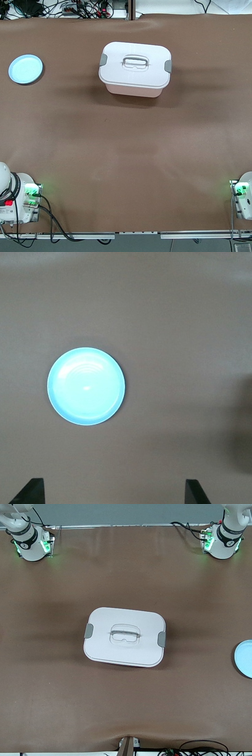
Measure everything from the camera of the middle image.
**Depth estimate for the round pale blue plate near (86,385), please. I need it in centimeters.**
58.1

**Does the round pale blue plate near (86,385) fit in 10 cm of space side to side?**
no

